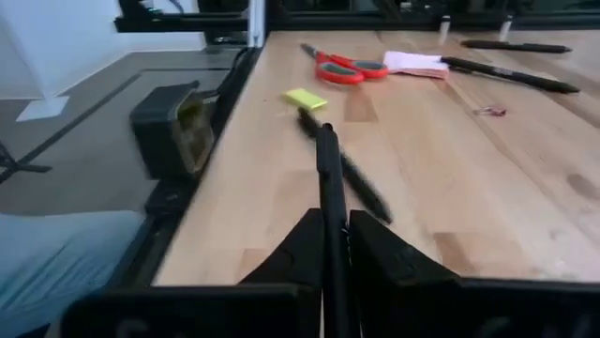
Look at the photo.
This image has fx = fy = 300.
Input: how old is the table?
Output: i can't tell how old the table is from a photo.
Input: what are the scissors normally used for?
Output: they're normally used for cutting things like paper or tape.
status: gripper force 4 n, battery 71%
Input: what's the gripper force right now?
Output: the gripper force is 4 n.
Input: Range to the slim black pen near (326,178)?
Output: I'd estimate 116 mm.
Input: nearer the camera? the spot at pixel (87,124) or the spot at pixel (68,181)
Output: The spot at pixel (68,181) is closest.
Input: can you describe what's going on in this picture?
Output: it's a view over a light wooden tabletop with red-handled scissors, a small yellow item, a pink and white item and some black pen-like objects on it. dark gripper parts show at the bottom, and what looks like someone's leg in blue is at the left edge.
